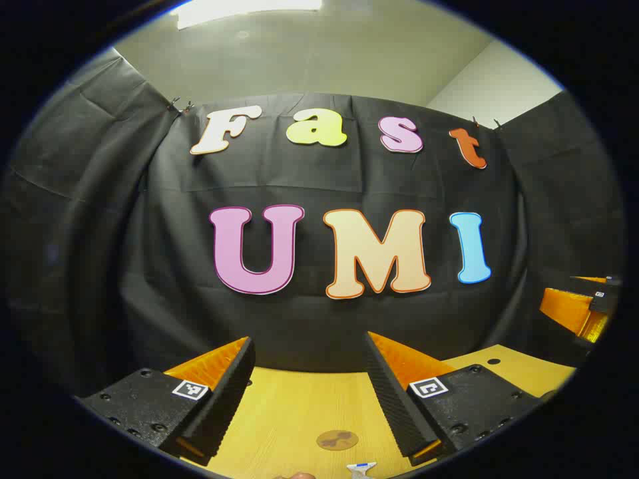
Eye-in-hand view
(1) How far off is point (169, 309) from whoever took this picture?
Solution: Approximately 570 mm.
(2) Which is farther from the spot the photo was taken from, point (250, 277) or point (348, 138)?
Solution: Point (348, 138) lies farther out.
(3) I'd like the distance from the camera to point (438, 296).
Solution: It's about 599 mm away.
